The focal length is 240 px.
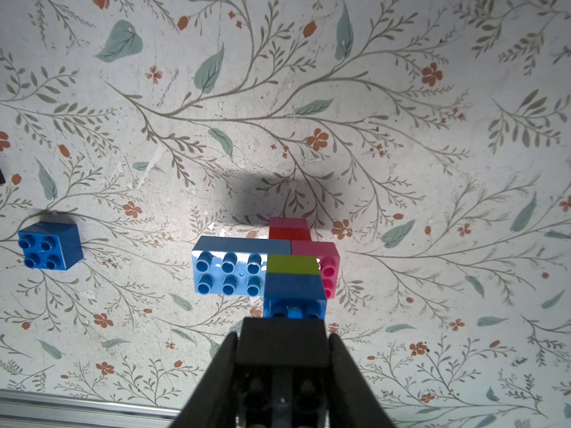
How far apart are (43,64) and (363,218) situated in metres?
0.261

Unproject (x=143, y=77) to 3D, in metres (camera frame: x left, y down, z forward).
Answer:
(0.101, -0.091, 0.169)

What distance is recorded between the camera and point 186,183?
19.6 cm

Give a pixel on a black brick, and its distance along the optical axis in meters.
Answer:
(282, 352), 0.079 meters

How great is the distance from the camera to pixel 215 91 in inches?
6.80

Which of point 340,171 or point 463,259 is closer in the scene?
point 340,171

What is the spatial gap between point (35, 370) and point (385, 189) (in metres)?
0.404

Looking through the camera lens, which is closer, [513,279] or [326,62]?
[326,62]

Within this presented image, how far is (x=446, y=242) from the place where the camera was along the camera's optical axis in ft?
0.720

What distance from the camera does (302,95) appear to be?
0.175 metres

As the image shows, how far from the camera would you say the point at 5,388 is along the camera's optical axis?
0.898 ft

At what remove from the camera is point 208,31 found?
0.160 m

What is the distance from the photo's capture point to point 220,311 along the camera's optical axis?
242 millimetres

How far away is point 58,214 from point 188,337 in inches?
6.23

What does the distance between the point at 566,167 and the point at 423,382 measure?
0.245m

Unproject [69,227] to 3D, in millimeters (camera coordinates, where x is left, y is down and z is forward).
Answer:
(181, 11, 202)

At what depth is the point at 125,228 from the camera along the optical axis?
0.209 m

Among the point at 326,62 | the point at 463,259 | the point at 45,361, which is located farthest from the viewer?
the point at 45,361
